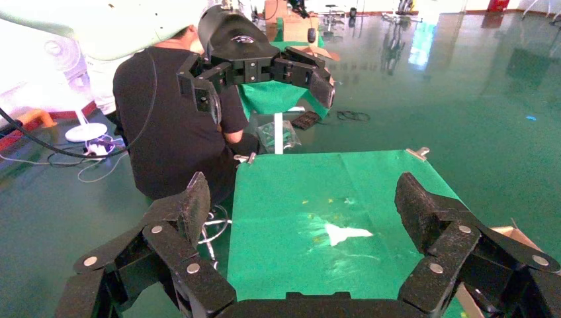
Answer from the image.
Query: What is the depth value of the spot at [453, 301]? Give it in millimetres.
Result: 519mm
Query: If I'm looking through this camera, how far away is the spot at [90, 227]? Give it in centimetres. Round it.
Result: 161cm
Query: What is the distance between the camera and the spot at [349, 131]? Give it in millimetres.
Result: 2263mm
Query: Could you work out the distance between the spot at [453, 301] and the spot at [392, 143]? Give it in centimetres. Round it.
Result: 170cm
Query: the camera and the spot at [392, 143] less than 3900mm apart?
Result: Yep
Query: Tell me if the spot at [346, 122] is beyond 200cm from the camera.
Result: Yep
